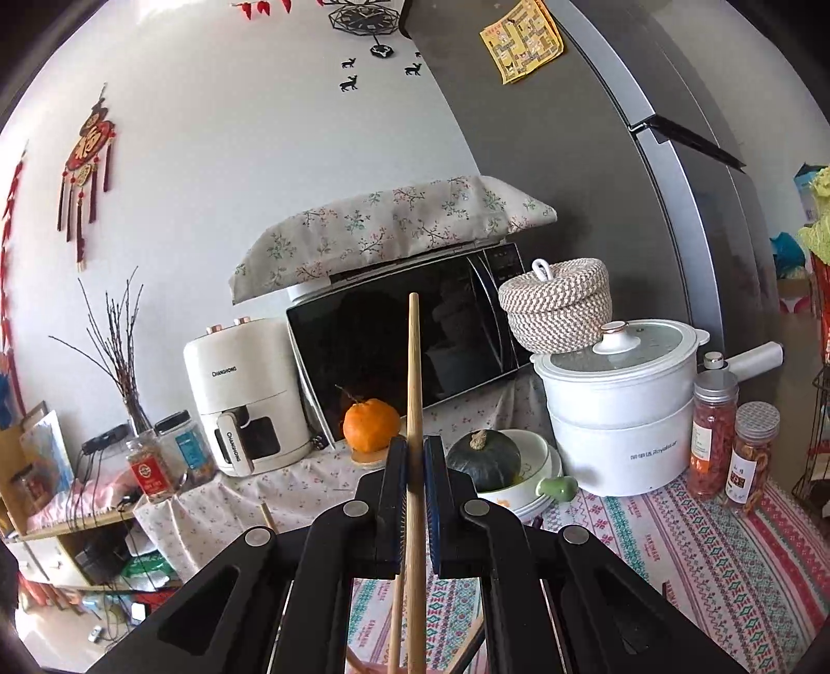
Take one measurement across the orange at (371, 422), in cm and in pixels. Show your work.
Physical size ≈ 7.2 cm
Opposite edges: (367, 399), (376, 451)
Size in pixels = √((376 - 367)² + (451 - 399)²) = 53 px
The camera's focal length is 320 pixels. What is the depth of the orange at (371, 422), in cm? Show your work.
Distance from the camera = focal length · physical size / size in pixels = 320 · 7.2 / 53 = 43.5 cm
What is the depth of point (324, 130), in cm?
73.0
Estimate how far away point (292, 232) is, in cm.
44.7
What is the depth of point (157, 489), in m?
0.470
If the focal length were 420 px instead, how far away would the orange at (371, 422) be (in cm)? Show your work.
Distance from the camera = focal length · physical size / size in pixels = 420 · 7.2 / 53 = 57.1 cm
